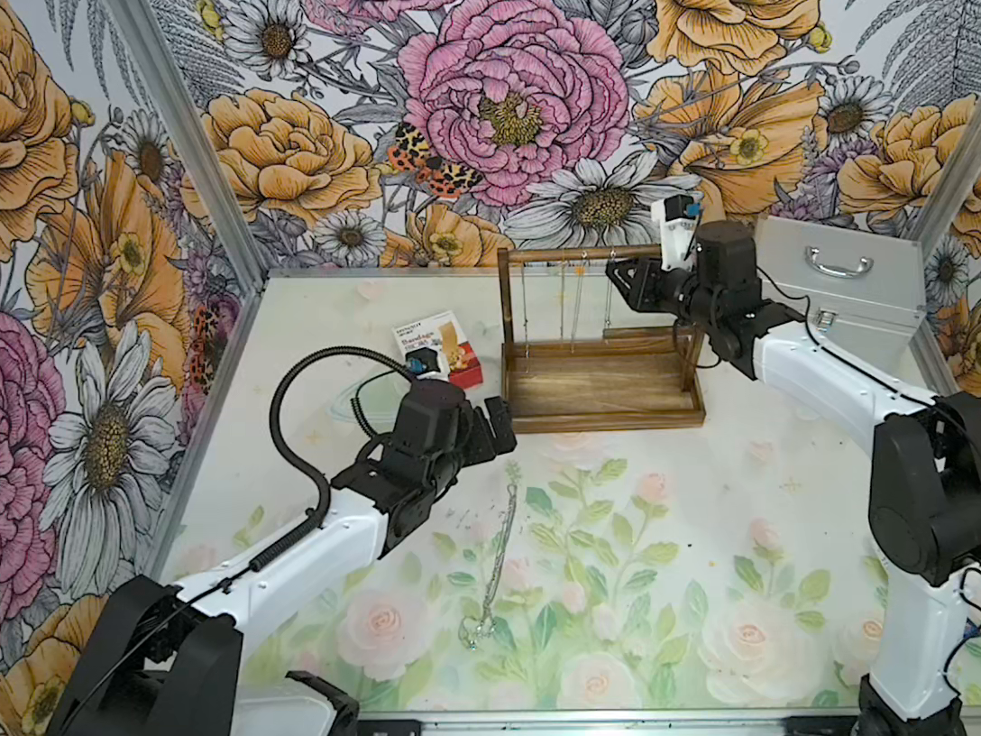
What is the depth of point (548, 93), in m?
1.009
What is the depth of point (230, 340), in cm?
120.9
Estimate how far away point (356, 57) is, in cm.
97.1
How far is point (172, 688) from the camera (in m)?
0.420
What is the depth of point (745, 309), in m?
0.736
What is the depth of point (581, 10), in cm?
92.3
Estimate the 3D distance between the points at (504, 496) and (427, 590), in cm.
15.9
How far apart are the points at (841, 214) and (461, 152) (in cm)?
65.9
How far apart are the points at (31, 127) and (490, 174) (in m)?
0.597
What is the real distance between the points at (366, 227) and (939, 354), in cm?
102.3
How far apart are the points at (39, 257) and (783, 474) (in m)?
0.968
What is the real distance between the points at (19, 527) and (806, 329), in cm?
84.4
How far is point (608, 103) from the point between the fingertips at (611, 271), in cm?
27.8
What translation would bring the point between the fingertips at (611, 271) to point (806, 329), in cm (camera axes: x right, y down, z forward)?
17.4, 8.1, -24.6
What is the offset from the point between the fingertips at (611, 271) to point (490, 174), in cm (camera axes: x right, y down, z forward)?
-18.3, -17.5, 18.9
